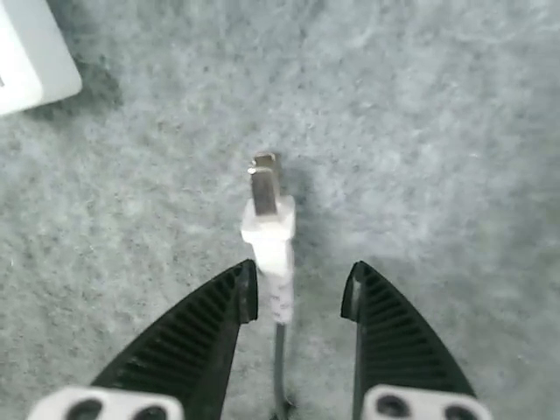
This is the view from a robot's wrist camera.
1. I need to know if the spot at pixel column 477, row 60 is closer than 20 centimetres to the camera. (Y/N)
Y
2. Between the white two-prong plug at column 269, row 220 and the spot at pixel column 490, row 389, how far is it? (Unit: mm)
106 millimetres
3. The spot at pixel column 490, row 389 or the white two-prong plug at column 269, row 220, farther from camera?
the spot at pixel column 490, row 389
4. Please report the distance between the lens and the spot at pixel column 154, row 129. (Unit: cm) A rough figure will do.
12 centimetres
